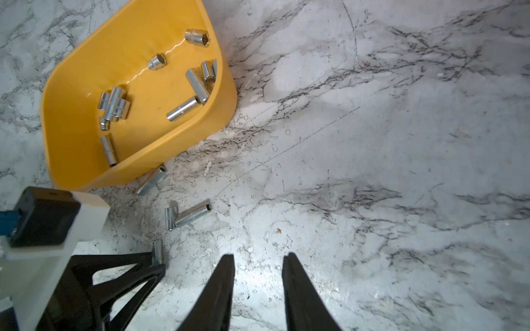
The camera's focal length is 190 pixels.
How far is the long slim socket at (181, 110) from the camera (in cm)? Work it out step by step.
Real span ≈ 4.8 cm
Opposite edges: (168, 119), (198, 99)
Span in the image = √((198 - 168)² + (119 - 99)²) = 36 px
Depth = focal length · real span / span in the image = 190 · 4.8 / 36 = 25.3 cm
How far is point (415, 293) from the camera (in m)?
0.160
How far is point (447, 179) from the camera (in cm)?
16.3
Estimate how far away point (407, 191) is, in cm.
17.1
